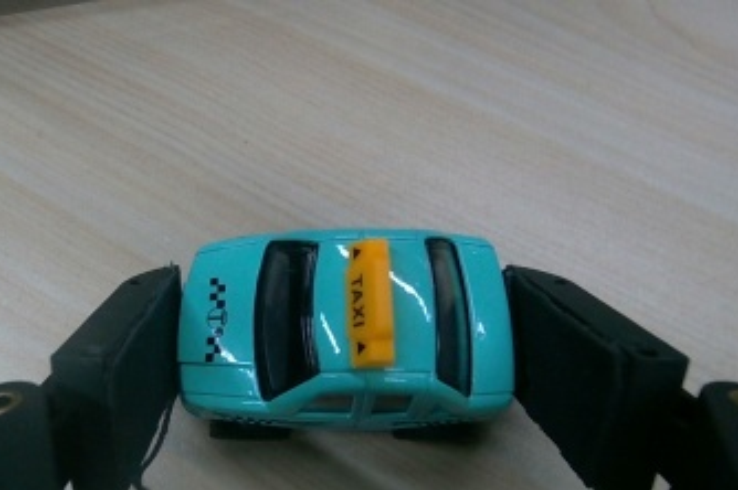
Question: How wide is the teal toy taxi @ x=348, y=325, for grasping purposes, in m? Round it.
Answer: 0.03 meters

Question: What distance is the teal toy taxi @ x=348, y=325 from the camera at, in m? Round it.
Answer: 0.08 meters

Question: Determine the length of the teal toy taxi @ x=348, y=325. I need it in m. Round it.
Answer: 0.06 meters

